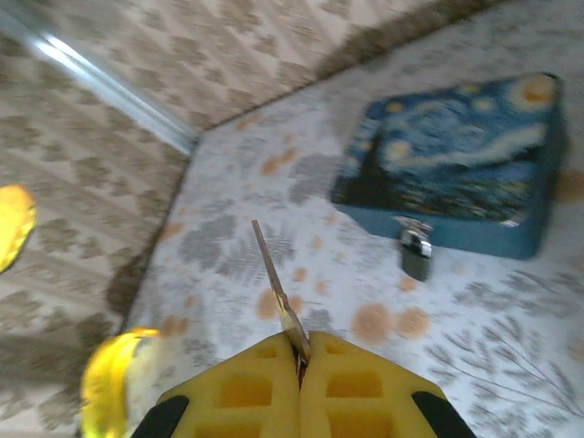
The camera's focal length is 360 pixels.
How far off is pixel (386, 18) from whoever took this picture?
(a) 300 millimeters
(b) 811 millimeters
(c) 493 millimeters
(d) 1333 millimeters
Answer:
c
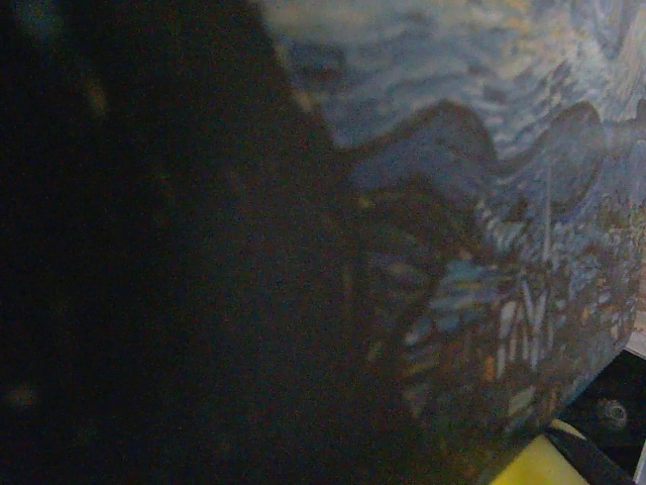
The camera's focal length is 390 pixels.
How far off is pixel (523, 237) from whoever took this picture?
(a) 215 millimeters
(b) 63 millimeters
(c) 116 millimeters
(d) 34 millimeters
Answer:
b
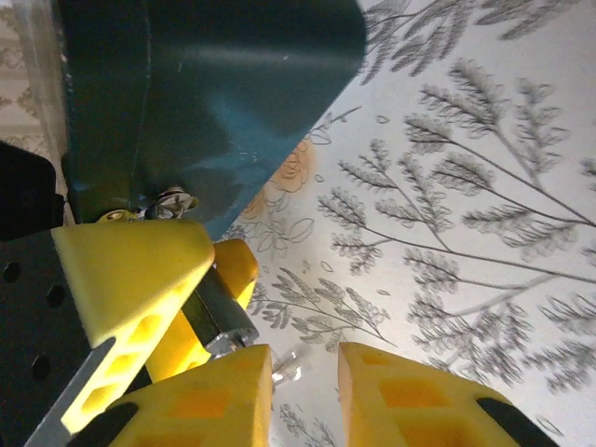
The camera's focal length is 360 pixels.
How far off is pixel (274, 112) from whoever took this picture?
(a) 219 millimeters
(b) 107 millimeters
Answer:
b
